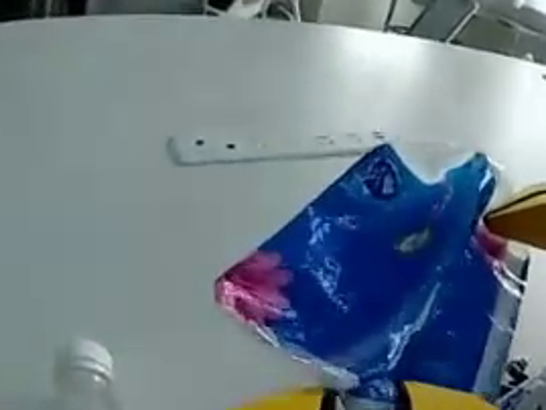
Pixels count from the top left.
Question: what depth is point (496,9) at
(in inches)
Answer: 95.7 inches

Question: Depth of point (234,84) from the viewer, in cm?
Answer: 59.3 centimetres

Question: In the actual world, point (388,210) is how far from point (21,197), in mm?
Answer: 314 millimetres

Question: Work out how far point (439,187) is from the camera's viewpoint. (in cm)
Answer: 18.8 centimetres

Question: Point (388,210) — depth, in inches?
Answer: 7.3 inches

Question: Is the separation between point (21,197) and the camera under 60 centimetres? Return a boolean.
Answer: true

